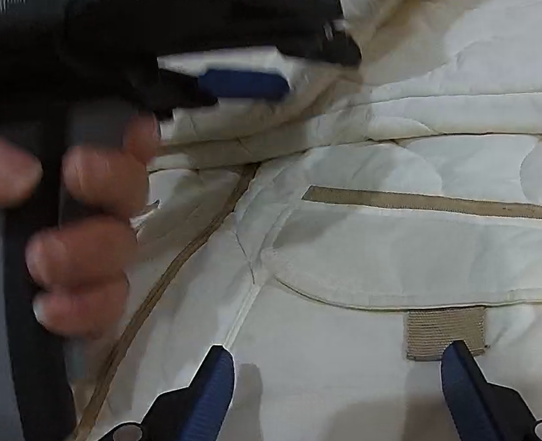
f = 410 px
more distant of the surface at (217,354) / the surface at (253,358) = surface at (253,358)
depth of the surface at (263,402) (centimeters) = 12.5
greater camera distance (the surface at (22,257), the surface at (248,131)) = surface at (248,131)
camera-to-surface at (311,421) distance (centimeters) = 11.1
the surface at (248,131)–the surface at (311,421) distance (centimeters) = 16.2
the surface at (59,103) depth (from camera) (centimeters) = 10.6
